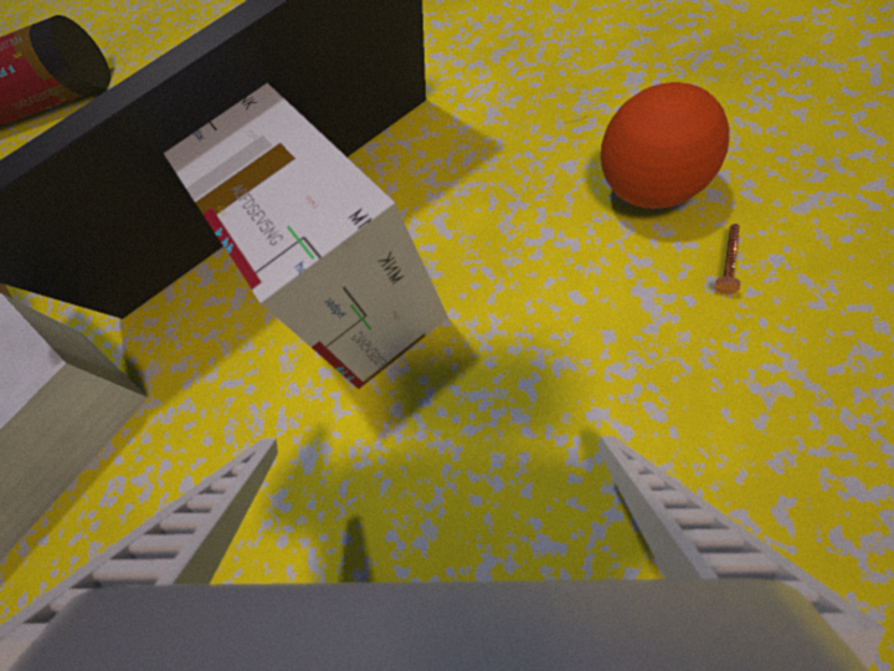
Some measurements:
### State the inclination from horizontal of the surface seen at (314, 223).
0 degrees

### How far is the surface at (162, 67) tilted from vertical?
67 degrees

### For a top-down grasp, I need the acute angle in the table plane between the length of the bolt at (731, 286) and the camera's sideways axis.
70 degrees

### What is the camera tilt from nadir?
30 degrees

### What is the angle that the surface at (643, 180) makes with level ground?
79 degrees

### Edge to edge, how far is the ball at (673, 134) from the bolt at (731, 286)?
15 millimeters

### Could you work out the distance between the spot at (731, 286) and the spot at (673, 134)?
50 millimeters

